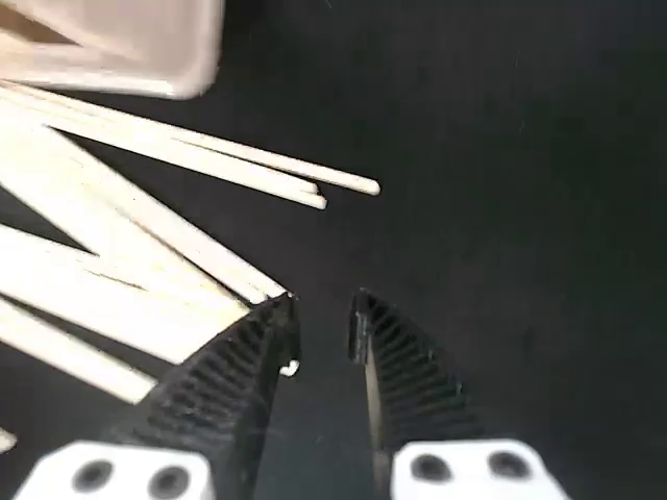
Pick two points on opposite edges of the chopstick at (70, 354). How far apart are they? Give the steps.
Real size: about 2.0 cm
Endpoints: (62, 370), (78, 339)
Size in pixels = sqrt((78 - 62)^2 + (370 - 339)^2) = 35 px
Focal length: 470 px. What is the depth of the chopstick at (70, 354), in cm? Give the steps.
Distance = focal length * real size / size in pixels = 470 * 2.0 / 35 = 26.9 cm
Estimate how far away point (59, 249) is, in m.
0.246
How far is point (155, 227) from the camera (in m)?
0.245
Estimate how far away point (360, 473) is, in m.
0.257
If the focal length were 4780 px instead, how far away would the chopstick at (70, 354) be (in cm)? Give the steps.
Distance = focal length * real size / size in pixels = 4780 * 2.0 / 35 = 273.1 cm
